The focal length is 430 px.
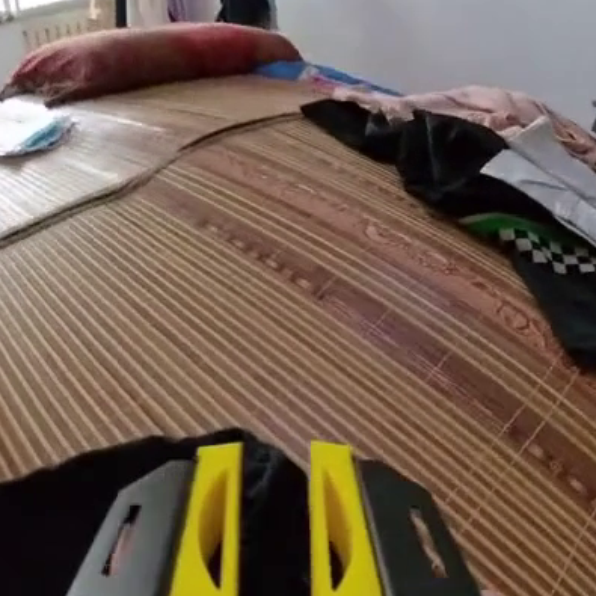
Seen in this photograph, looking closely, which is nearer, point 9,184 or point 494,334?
point 494,334

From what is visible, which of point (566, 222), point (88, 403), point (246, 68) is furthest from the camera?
point (246, 68)

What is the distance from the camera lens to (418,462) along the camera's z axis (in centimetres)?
39.9

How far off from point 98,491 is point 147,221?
504 mm

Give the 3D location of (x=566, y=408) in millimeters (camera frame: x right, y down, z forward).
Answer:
(325, 108, 444)

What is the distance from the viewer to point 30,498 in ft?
0.975

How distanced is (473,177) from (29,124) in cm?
128.9

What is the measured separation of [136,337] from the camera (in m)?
0.504

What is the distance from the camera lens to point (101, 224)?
0.711 meters

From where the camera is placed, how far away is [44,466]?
1.165ft

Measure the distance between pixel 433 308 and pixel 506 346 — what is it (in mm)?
106

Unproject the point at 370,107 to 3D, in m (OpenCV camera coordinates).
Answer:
(0.191, -0.520, 1.128)

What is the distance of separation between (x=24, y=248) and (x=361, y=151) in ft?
2.277

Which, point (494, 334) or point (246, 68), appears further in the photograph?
point (246, 68)

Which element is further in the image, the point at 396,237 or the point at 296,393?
the point at 396,237

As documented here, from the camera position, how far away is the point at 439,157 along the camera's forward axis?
0.823m

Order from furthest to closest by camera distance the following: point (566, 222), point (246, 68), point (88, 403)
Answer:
point (246, 68) > point (566, 222) > point (88, 403)

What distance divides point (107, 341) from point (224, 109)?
876mm

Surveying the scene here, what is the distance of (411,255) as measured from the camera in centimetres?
63.8

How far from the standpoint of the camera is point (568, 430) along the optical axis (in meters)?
0.425

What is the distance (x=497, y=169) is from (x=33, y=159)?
1049mm

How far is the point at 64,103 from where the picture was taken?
1.345 m

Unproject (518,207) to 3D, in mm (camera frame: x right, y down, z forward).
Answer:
(375, -178, 703)
